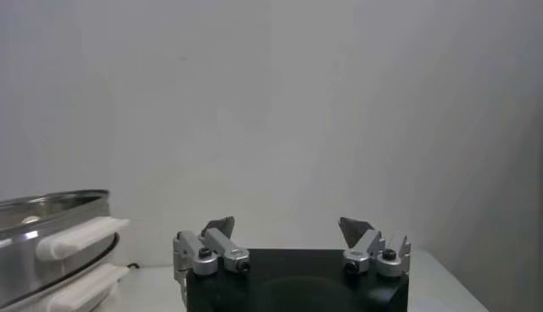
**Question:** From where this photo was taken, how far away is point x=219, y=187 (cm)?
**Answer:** approximately 62.5 cm

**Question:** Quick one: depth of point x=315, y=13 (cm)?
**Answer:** approximately 56.3 cm

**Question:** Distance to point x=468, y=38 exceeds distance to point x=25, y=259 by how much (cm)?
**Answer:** approximately 27.0 cm

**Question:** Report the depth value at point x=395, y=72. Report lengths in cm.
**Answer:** approximately 55.8 cm

